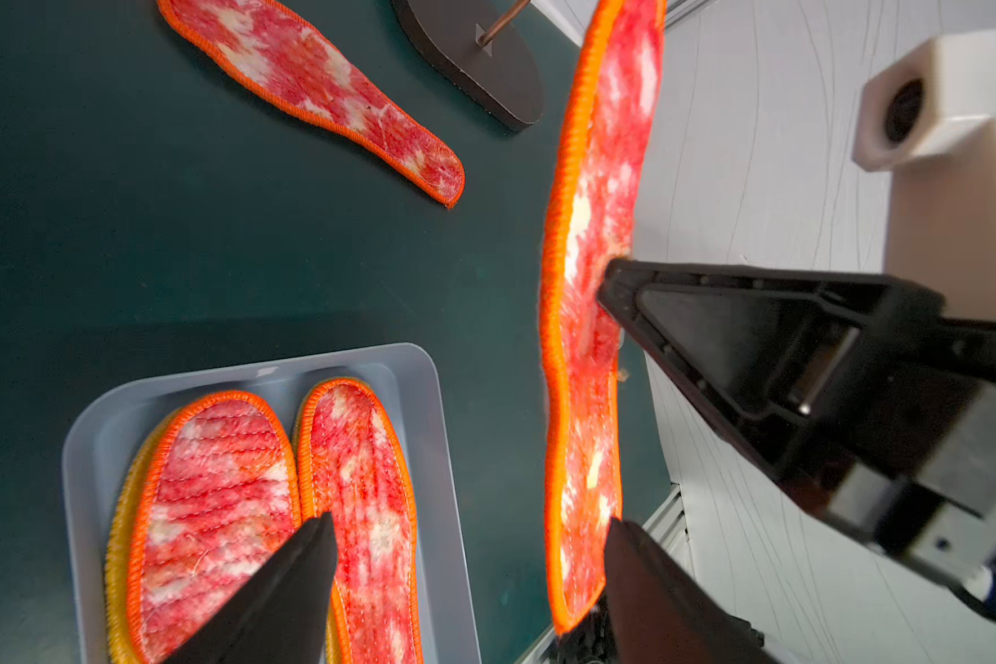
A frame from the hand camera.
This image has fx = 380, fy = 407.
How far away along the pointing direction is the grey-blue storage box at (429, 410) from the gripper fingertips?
157 millimetres
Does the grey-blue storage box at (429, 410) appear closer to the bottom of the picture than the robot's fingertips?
no
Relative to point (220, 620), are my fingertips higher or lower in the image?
higher
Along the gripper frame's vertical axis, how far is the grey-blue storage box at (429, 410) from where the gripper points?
down by 86 millimetres
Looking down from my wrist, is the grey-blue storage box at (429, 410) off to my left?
yes
